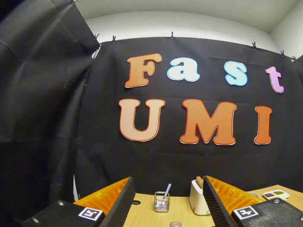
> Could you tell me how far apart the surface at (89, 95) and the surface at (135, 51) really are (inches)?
Around 21.6in
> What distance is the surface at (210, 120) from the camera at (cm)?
Around 78.9cm
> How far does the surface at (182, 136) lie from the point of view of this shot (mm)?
Around 786mm
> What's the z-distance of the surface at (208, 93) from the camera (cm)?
Around 85.6cm
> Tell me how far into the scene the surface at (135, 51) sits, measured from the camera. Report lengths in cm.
Around 107.5cm
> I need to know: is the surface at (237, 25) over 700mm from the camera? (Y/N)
Y
